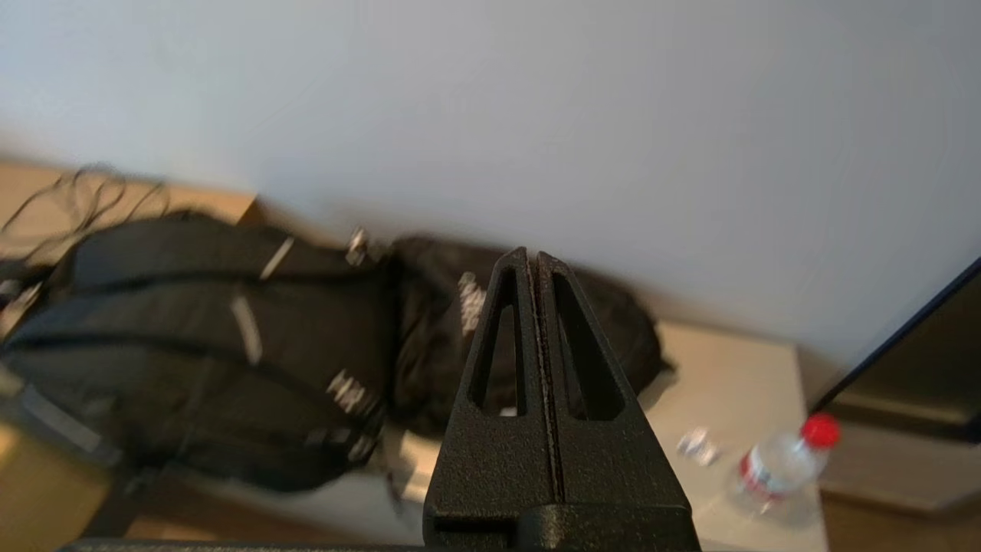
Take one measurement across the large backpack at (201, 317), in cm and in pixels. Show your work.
True span ≈ 29.8 cm
Edge pixels: (180, 464), (216, 220)
Span in pixels = √((216 − 180)² + (464 − 220)²) = 247 px
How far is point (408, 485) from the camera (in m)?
0.66
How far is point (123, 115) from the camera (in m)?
0.73
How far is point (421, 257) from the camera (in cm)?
73.6
